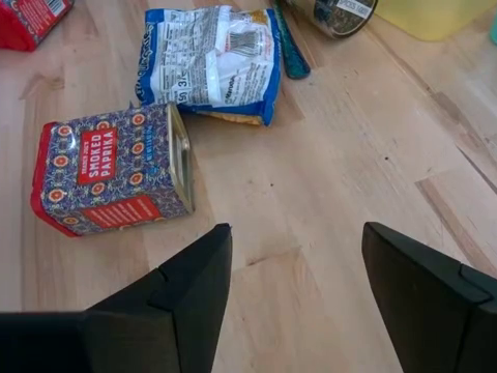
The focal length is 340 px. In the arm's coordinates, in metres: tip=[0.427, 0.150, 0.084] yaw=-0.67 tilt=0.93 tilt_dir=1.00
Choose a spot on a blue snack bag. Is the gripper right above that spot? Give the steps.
Blue snack bag: pixel (208, 62)
Going straight down, the gripper lands at: (312, 305)
Gap right in the picture ≈ -0.064 m
Gap up in the picture ≈ 0.158 m
Picture right, in the arm's axes = (cos(yaw), sin(yaw)) = (cos(-0.67), sin(-0.67)) = (0.784, -0.621)
Picture up, in the arm's axes = (-sin(yaw), cos(yaw)) = (0.621, 0.784)
Move = gap right · picture right + gap up · picture up = -0.064 · (0.784, -0.621) + 0.158 · (0.621, 0.784) = (0.048, 0.164) m
New position = tip + move = (0.427, 0.150) + (0.048, 0.164) = (0.475, 0.314) m
Length of the move = √(0.048² + 0.164²) = 0.171 m
Lined up (within 0.02 m)? 0.171 ≥ 0.02, so no
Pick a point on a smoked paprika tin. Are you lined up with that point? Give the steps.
Smoked paprika tin: pixel (112, 176)
Going straight down, the gripper lands at: (312, 305)
Gap right in the picture ≈ -0.107 m
Gap up in the picture ≈ 0.061 m
Picture right, in the arm's axes = (cos(yaw), sin(yaw)) = (cos(-0.67), sin(-0.67)) = (0.784, -0.621)
Picture up, in the arm's axes = (-sin(yaw), cos(yaw)) = (0.621, 0.784)
Move = gap right · picture right + gap up · picture up = -0.107 · (0.784, -0.621) + 0.061 · (0.621, 0.784) = (-0.046, 0.114) m
New position = tip + move = (0.427, 0.150) + (-0.046, 0.114) = (0.381, 0.264) m
Length of the move = √((-0.046)² + 0.114²) = 0.123 m
Lined up (within 0.02 m)? 0.123 ≥ 0.02, so no
